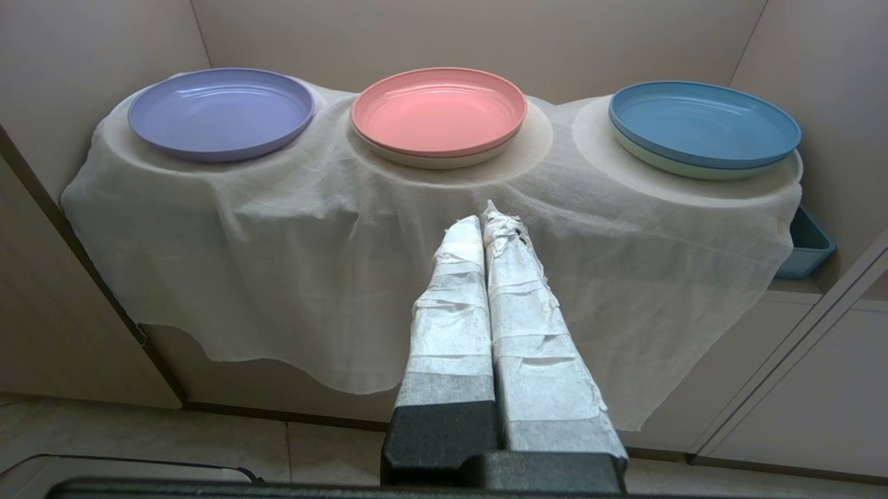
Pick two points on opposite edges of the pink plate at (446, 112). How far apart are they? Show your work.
Physical size ≈ 19.7 cm
Opposite edges: (352, 112), (526, 112)
Size in the image = 526 − 352 = 174 px
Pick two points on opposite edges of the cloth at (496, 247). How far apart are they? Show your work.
Physical size ≈ 74.5 cm
Opposite edges: (65, 190), (768, 284)
Size in the image = √((768 − 65)² + (284 − 190)²) = 709 px
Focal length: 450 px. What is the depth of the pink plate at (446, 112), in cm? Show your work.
Depth = focal length × physical size / size in the image = 450 × 19.7 / 174 = 50.9 cm
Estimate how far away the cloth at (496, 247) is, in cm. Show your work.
Depth = focal length × physical size / size in the image = 450 × 74.5 / 709 = 47.3 cm
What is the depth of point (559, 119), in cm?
55.5
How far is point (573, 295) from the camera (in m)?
0.480
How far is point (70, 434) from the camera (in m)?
0.747
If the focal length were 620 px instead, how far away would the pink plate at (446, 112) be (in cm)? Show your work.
Depth = focal length × physical size / size in the image = 620 × 19.7 / 174 = 70.2 cm
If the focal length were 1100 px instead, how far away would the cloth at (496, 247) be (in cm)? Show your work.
Depth = focal length × physical size / size in the image = 1100 × 74.5 / 709 = 115.6 cm
